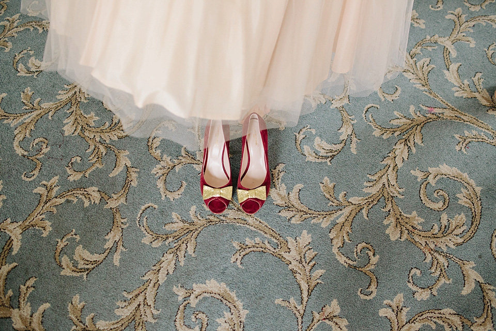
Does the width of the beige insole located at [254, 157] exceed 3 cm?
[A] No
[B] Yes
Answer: B
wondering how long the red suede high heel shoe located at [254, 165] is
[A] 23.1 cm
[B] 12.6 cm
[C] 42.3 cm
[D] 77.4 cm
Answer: A
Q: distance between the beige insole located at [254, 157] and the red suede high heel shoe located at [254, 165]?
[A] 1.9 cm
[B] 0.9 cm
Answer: A
